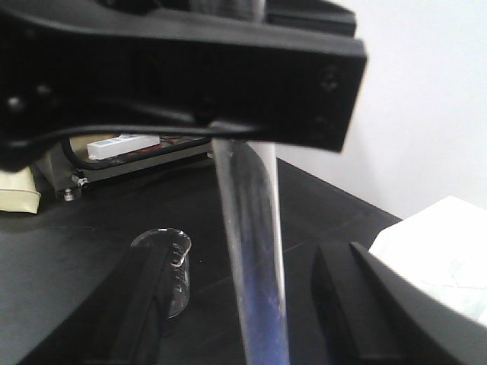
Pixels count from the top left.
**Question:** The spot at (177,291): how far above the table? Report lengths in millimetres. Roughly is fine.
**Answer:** It's 53 millimeters up.

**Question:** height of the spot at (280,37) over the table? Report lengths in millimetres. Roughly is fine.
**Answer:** Its height is 406 millimeters.

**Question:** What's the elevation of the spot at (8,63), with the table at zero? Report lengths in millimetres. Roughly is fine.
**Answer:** Its height is 401 millimeters.

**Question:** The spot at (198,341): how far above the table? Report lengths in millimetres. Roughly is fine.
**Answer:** Its height is 0 millimeters.

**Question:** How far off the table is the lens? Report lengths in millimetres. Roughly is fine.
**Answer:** The camera is at 411 millimeters.

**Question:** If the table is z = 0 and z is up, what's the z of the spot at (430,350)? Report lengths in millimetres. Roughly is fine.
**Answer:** It's 358 millimeters up.

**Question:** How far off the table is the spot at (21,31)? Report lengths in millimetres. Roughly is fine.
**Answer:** Its height is 406 millimeters.

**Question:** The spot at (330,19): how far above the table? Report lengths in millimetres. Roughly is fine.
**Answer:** Its height is 409 millimeters.

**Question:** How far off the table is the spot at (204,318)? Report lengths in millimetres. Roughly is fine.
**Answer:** Its height is 0 millimeters.

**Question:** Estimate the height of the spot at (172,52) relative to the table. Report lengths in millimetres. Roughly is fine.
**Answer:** It's 403 millimeters up.

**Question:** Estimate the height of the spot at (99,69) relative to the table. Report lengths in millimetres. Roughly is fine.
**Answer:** It's 400 millimeters up.

